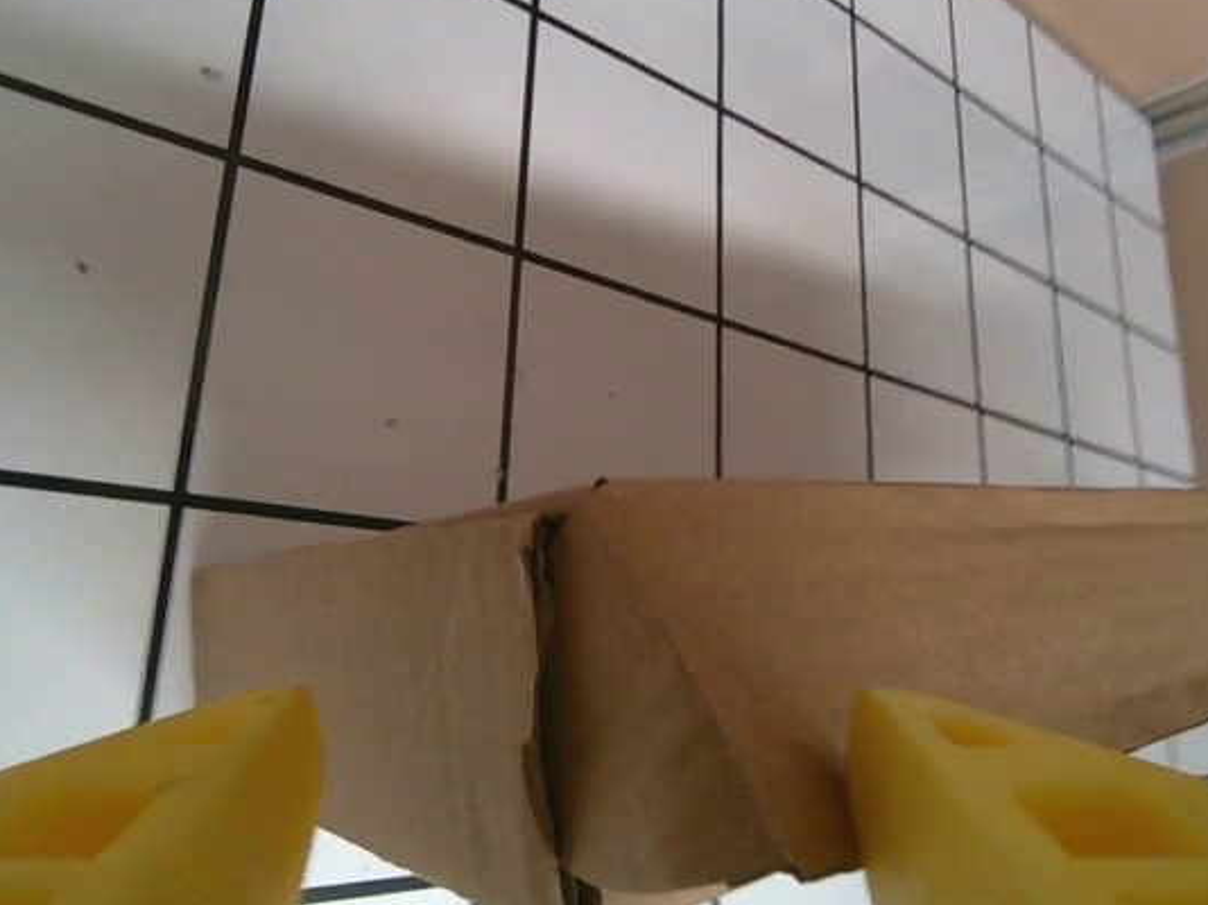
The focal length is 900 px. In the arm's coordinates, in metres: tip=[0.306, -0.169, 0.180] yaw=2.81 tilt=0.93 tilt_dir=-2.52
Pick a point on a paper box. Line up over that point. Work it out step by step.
Paper box: pixel (754, 630)
Where the gripper would land: (161, 674)
Gap right in the image ≈ 0.026 m
Gap up in the image ≈ 0.010 m
Image right, in the arm's axes = (cos(yaw), sin(yaw)) = (cos(2.81), sin(2.81)) = (-0.946, 0.326)
Image up, in the arm's axes = (-sin(yaw), cos(yaw)) = (-0.326, -0.946)
Move = gap right · image right + gap up · image up = 0.026 · (-0.946, 0.326) + 0.010 · (-0.326, -0.946) = (-0.028, -0.001) m
Goal = tip + move = (0.306, -0.169) + (-0.028, -0.001) = (0.278, -0.170) m
Length of the move = √((-0.028)² + (-0.001)²) = 0.028 m
Lined up already (within 0.02 m)? 0.028 ≥ 0.02, so no
